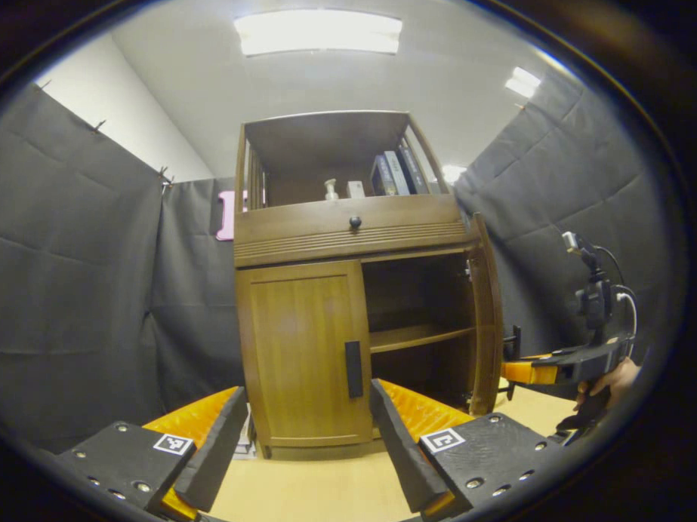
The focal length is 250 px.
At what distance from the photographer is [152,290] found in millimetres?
940

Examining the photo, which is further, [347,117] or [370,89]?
[370,89]

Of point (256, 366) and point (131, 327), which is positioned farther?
point (131, 327)

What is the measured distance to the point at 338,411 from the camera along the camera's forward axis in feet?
1.51

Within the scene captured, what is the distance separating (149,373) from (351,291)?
1.06 meters

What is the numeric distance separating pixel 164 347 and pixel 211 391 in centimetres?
35.4

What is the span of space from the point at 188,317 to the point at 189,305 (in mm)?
71

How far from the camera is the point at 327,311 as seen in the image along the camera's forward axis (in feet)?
1.72

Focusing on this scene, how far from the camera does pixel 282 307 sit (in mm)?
518

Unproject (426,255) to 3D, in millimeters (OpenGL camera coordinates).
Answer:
(195, 17, -581)

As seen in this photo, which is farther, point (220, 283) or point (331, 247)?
point (220, 283)

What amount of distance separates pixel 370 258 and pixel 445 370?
21.26 inches

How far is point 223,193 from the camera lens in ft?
4.29

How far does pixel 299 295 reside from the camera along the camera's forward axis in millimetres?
528

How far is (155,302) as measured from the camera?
92.4cm

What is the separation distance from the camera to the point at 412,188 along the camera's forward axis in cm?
80.0

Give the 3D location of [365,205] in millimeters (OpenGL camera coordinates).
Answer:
(47, 160, -602)

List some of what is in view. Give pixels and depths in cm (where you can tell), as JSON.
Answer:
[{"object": "shoe cabinet", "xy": [350, 295], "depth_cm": 53.8}, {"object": "inner shelf", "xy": [418, 336]}]
